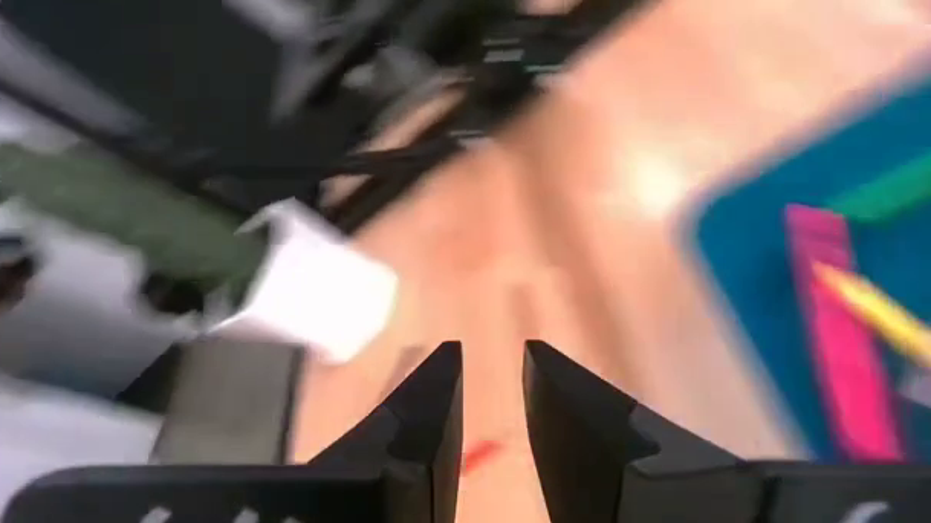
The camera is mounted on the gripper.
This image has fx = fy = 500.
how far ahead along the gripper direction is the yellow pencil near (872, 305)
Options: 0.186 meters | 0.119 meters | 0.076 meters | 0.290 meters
0.119 meters

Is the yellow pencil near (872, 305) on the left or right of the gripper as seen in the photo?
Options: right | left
right

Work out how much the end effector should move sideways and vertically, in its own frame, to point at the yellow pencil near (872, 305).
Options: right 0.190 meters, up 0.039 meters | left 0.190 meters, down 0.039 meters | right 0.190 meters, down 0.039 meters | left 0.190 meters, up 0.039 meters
right 0.190 meters, down 0.039 meters

